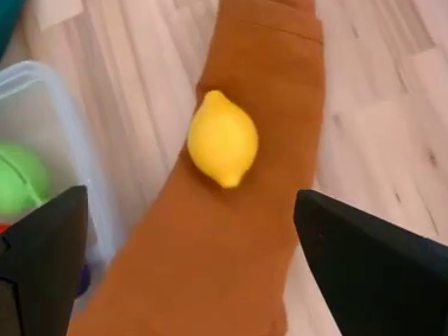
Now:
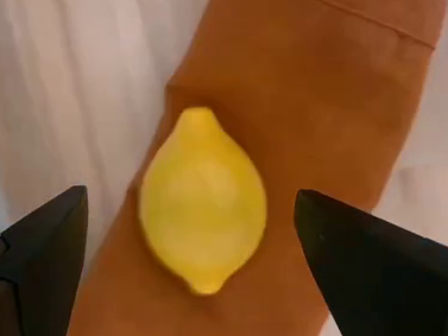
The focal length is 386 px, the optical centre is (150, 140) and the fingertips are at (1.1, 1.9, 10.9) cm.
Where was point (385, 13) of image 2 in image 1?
[296, 30]
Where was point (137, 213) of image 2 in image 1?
[187, 149]
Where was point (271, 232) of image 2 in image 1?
[263, 154]
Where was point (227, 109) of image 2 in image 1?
[229, 89]
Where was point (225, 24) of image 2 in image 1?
[222, 42]
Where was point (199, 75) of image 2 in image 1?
[212, 73]
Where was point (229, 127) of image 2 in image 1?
[231, 98]
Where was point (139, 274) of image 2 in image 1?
[190, 184]
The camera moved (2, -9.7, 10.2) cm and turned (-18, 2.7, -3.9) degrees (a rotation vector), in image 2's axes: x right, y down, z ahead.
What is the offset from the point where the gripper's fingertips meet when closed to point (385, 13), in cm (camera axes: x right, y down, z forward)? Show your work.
Same point in image 1: (296, 30)
Lens distortion: small
With the camera's turn undone = (296, 30) rotated by (18, -2.7, 3.9) degrees = (308, -104)
Shift in y = -104 - 13 = -117 px
Pixels from centre = -104 - 140 = -244 px
Depth = (focal length * move down - pixels from centre * move ahead) / shift = (386 * (-9.7) - (-244) * 10.2) / (-117) = (-3744.2 - (-2488.8)) / (-117) = -1255.4 / (-117) = 10.7 cm
Right of the camera = (x - centre x) * depth / focal length = (385 - 150) * 10.7 / 386 = 6.5 cm
Down from the camera = (y - centre y) * depth / focal length = (13 - 140) * 10.7 / 386 = -3.5 cm
From the fingertips = (right, down, depth) - fingertips = (6.5, -3.5, 10.7) - (1.1, 1.9, 10.9) = (5.4, -5.4, -0.2) cm
Between the fingers? no
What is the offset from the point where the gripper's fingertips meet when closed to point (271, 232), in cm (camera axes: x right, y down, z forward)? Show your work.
Same point in image 1: (263, 154)
Lens distortion: small
With the camera's turn undone = (263, 154) rotated by (18, -2.7, 3.9) degrees = (250, 38)
Shift in y = 38 - 232 = -194 px
Pixels from centre = 38 - 140 = -102 px
Depth = (focal length * move down - pixels from centre * move ahead) / shift = (386 * (-9.7) - (-102) * 10.2) / (-194) = (-3744.2 - (-1040.4)) / (-194) = -2703.8 / (-194) = 13.9 cm
Right of the camera = (x - centre x) * depth / focal length = (271 - 150) * 13.9 / 386 = 4.4 cm
Down from the camera = (y - centre y) * depth / focal length = (232 - 140) * 13.9 / 386 = 3.3 cm
From the fingertips = (right, down, depth) - fingertips = (4.4, 3.3, 13.9) - (1.1, 1.9, 10.9) = (3.3, 1.4, 3.0) cm
Between the fingers? no
